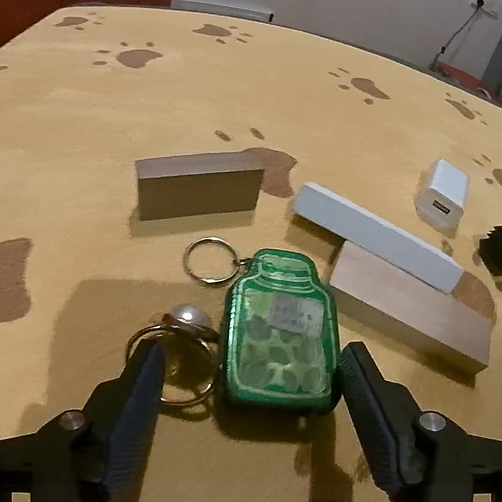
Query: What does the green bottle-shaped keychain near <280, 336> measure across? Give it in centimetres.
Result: ~4.2cm.
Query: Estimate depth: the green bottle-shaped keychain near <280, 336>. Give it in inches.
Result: ~5.0in.
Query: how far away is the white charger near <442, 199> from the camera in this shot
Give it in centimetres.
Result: ~21.0cm.
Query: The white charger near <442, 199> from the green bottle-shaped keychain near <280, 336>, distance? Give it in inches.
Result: ~5.9in.
